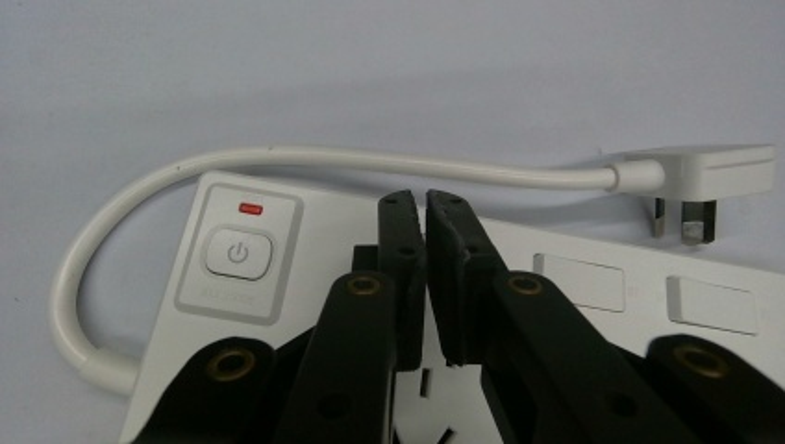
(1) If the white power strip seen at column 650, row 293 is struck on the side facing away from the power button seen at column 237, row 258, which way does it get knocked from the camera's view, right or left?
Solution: Left
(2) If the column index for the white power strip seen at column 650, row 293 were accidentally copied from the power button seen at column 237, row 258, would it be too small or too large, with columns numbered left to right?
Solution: Too small
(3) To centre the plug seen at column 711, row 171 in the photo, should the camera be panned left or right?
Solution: Right
